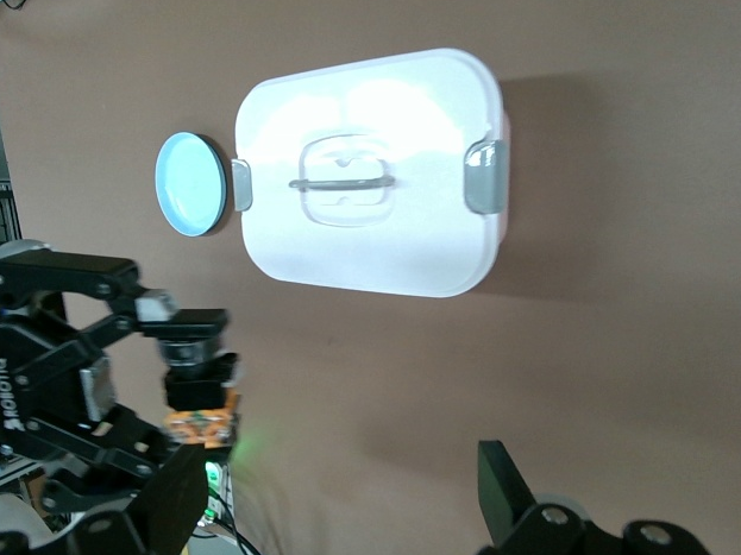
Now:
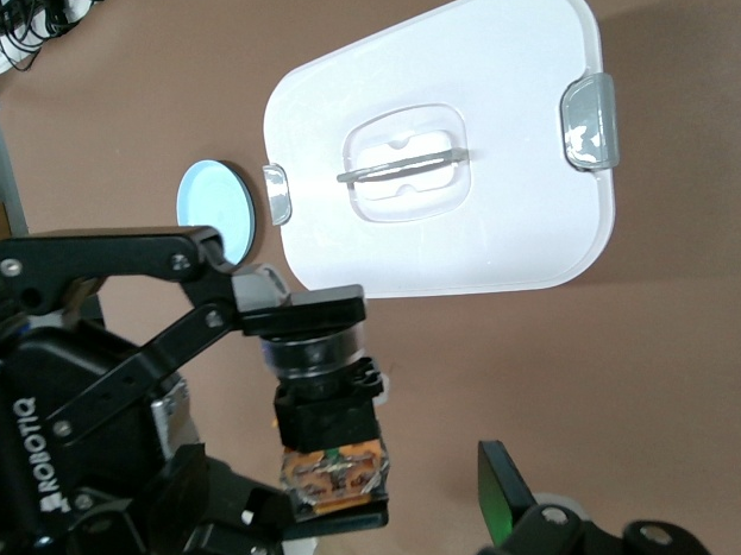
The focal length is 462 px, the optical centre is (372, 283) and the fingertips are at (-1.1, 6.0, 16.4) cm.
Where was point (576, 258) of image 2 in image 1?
[462, 279]
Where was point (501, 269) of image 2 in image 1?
[408, 277]
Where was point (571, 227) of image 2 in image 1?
[461, 254]
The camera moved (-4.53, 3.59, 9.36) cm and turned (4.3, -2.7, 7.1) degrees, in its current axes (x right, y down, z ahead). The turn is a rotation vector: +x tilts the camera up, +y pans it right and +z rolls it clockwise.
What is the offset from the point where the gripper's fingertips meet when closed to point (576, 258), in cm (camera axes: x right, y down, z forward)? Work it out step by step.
Match in image 1: (462, 279)
Lens distortion: small
With the camera's turn undone = (462, 279) rotated by (-4.3, 2.7, -7.1) degrees = (486, 301)
Disparity in x = 486 - 576 = -90 px
Pixels from centre = 486 - 372 = 114 px
Depth = (focal length · move right - pixels from centre · move ahead) / disparity = (462 · (-4.53) - 114 · 9.36) / (-90) = (-2092.86 - 1067.04) / (-90) = -3159.9 / (-90) = 35.1 cm
Right of the camera = (x - centre x) · depth / focal length = (576 - 372) · 35.1 / 462 = 15.5 cm
Down from the camera = (y - centre y) · depth / focal length = (258 - 283) · 35.1 / 462 = -1.9 cm
Offset = (right, down, depth) - fingertips = (15.5, -1.9, 35.1) - (-1.1, 6.0, 16.4) = (16.6, -7.9, 18.7) cm
Is that point where the fingertips would close? no
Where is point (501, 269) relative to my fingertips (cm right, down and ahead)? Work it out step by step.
Match in image 1: (408, 277)
Lens distortion: small
With the camera's turn undone = (408, 277) rotated by (-4.3, 2.7, -7.1) degrees = (431, 306)
Disparity in x = 431 - 501 = -70 px
Pixels from centre = 431 - 372 = 59 px
Depth = (focal length · move right - pixels from centre · move ahead) / disparity = (462 · (-4.53) - 59 · 9.36) / (-70) = (-2092.86 - 552.24) / (-70) = -2645.1 / (-70) = 37.8 cm
Right of the camera = (x - centre x) · depth / focal length = (501 - 372) · 37.8 / 462 = 10.6 cm
Down from the camera = (y - centre y) · depth / focal length = (269 - 283) · 37.8 / 462 = -1.1 cm
Offset = (right, down, depth) - fingertips = (10.6, -1.1, 37.8) - (-1.1, 6.0, 16.4) = (11.7, -7.1, 21.4) cm
Is that point where the fingertips would close? no
